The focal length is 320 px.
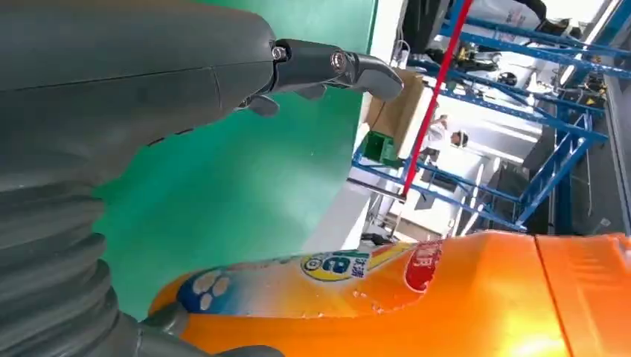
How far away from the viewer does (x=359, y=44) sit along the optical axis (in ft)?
2.24

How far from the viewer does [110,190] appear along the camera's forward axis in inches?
11.31

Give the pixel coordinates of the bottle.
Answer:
[417,297]
